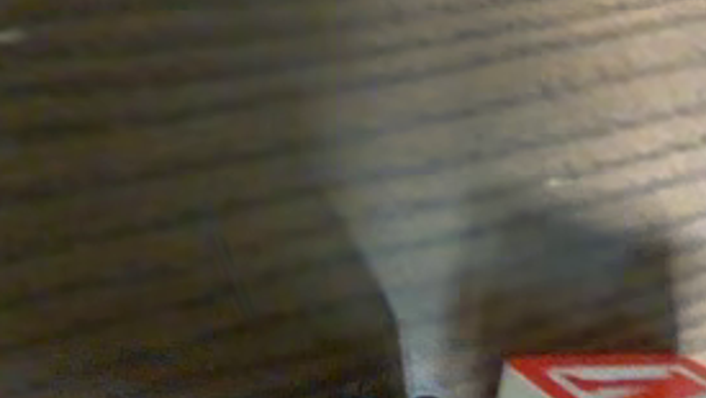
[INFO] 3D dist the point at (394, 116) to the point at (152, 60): 2.7 centimeters
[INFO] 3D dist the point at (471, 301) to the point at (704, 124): 4.1 centimeters
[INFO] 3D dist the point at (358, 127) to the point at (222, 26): 1.9 centimeters
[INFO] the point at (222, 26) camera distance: 8.5 centimeters
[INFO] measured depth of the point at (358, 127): 9.3 centimeters
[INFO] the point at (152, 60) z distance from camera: 8.3 centimeters
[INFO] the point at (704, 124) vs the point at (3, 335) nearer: the point at (3, 335)
